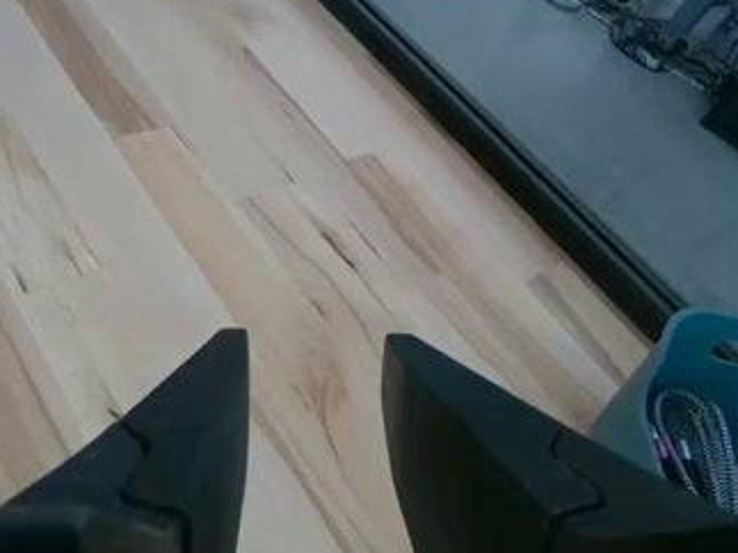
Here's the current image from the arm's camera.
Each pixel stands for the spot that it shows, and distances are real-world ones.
The Euclidean distance from pixel (x=501, y=327) to pixel (x=58, y=234) measures 0.238 m.
The depth of pixel (x=629, y=197) is 2.342 m.
Ranking pixel (x=426, y=243) and pixel (x=58, y=234) by depth, the farther comes out as pixel (x=426, y=243).
Comparing pixel (x=229, y=227) with pixel (x=709, y=190), the object at greater depth is pixel (x=709, y=190).
Pixel (x=501, y=327) sits 0.423 m from the camera.
